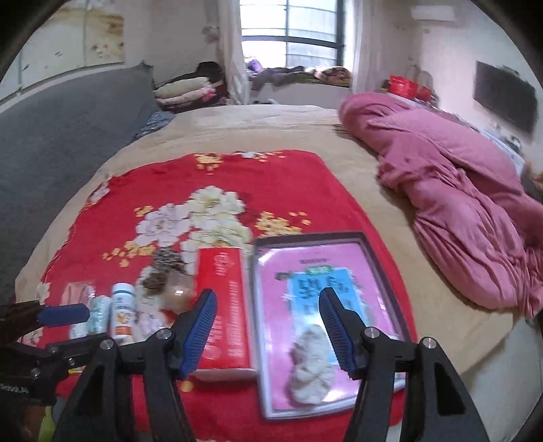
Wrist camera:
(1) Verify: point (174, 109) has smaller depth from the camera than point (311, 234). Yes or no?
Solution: no
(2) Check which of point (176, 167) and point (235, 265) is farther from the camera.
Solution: point (176, 167)
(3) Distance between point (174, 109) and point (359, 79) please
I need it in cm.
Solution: 238.9
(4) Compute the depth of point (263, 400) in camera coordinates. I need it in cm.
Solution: 19.8
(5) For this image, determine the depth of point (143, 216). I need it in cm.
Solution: 49.1
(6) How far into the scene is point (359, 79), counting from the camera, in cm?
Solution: 204.4
